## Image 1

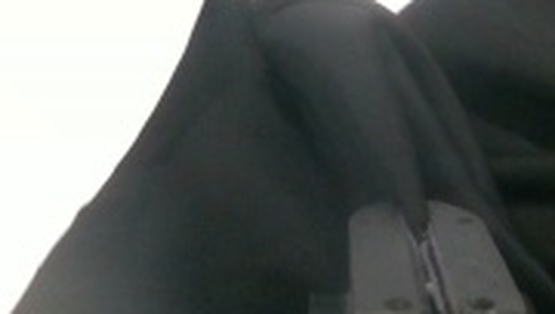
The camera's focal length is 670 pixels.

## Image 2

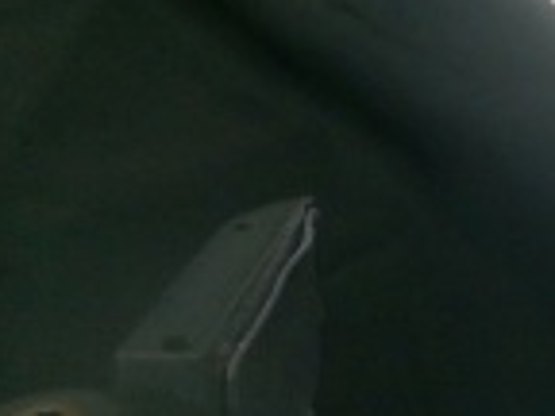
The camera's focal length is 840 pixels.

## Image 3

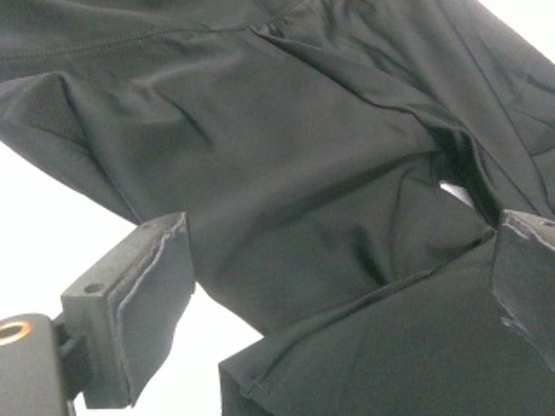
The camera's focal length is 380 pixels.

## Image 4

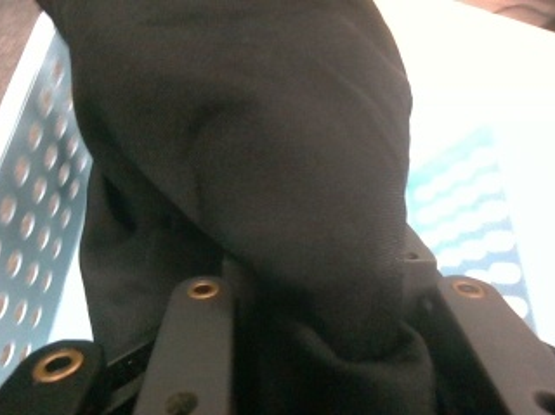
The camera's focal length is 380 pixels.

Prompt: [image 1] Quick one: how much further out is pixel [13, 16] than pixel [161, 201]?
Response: 6 centimeters

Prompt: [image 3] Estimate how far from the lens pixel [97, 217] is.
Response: 16 centimeters

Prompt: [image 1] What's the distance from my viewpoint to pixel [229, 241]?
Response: 13 centimeters

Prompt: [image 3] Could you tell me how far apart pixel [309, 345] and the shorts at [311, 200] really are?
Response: 7 centimeters

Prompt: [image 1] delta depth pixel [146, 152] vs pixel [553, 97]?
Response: 3 centimeters

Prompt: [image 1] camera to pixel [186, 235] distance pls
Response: 14 centimeters

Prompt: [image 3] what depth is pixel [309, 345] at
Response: 15 centimeters

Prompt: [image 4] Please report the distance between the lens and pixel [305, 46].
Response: 8 centimeters

